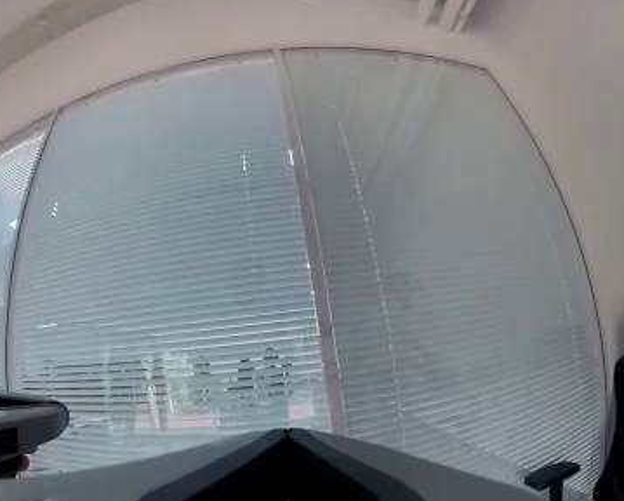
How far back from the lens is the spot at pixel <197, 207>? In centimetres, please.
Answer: 61.7 centimetres.
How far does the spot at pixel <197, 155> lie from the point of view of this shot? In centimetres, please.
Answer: 67.4 centimetres.
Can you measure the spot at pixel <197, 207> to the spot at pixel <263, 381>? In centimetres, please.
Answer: 43.7 centimetres.
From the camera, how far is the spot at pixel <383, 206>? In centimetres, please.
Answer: 65.3 centimetres.
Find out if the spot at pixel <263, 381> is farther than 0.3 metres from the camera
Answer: Yes.
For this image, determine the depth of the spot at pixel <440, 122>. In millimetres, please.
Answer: 781 millimetres.
